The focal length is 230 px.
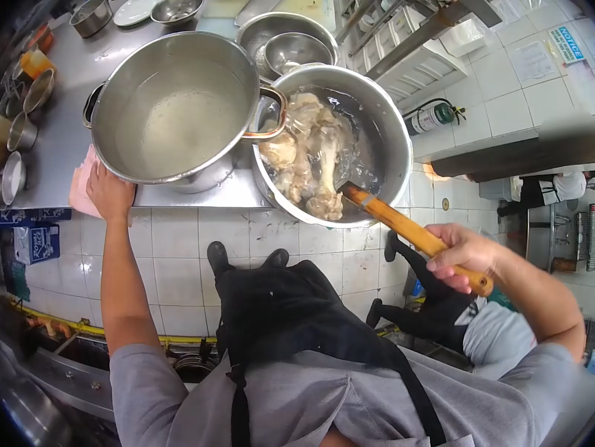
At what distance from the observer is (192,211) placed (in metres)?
1.231

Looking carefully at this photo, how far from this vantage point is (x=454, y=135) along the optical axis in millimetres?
1168

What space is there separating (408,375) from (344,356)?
0.290 ft

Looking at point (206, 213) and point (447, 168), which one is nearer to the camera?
point (206, 213)

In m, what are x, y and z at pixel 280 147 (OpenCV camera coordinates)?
(-0.029, -0.128, 0.371)

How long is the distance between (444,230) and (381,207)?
11.1cm

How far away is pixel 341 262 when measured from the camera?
1503mm

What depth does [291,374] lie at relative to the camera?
0.216 metres

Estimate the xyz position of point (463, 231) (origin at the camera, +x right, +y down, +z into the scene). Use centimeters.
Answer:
(23.0, 1.2, 25.7)

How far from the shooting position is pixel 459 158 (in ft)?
5.676

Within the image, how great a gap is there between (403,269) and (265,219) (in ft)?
3.810

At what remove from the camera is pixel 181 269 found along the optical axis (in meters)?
1.211

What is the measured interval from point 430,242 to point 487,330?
79.9 cm

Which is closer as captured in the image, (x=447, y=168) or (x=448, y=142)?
(x=448, y=142)

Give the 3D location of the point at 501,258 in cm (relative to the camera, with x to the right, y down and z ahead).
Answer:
(29.0, 5.2, 22.5)

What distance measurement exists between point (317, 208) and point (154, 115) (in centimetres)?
32.7

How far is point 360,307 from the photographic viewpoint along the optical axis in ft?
5.075

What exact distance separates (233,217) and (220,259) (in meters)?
0.254

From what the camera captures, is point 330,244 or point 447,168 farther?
point 447,168

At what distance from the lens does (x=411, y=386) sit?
0.181 m

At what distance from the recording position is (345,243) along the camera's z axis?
1.506 meters
